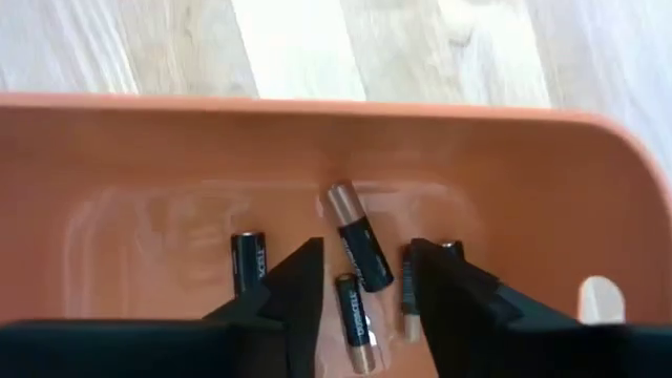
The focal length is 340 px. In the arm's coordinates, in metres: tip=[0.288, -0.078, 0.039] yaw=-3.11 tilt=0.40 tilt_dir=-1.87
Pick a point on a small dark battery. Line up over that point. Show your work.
Small dark battery: pixel (248, 242)
Spot straight below the gripper: (352, 235)
Error right in the picture ≈ -0.042 m
Error up in the picture ≈ -0.003 m
Picture right, in the arm's axes = (cos(yaw), sin(yaw)) = (cos(-3.11), sin(-3.11)) = (-1.000, -0.032)
Picture up, in the arm's axes = (-sin(yaw), cos(yaw)) = (0.032, -1.000)
Move = error right · picture right + error up · picture up = -0.042 · (-1.000, -0.032) + (-0.003) · (0.032, -1.000) = (0.042, 0.004) m
Target = tip + move = (0.288, -0.078) + (0.042, 0.004) = (0.330, -0.074) m
Length of the move = √(0.042² + 0.004²) = 0.042 m
Lined up to begin with (within 0.02 m)? 0.042 ≥ 0.02, so no
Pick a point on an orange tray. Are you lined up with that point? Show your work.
Orange tray: pixel (141, 176)
Spot straight below the gripper: (352, 235)
Error right in the picture ≈ -0.083 m
Error up in the picture ≈ 0.024 m
Picture right, in the arm's axes = (cos(yaw), sin(yaw)) = (cos(-3.11), sin(-3.11)) = (-1.000, -0.032)
Picture up, in the arm's axes = (-sin(yaw), cos(yaw)) = (0.032, -1.000)
Move = error right · picture right + error up · picture up = -0.083 · (-1.000, -0.032) + 0.024 · (0.032, -1.000) = (0.084, -0.021) m
Target = tip + move = (0.288, -0.078) + (0.084, -0.021) = (0.372, -0.099) m
Length of the move = √(0.084² + (-0.021)²) = 0.087 m
Lined up (within 0.02 m)? 0.087 ≥ 0.02, so no
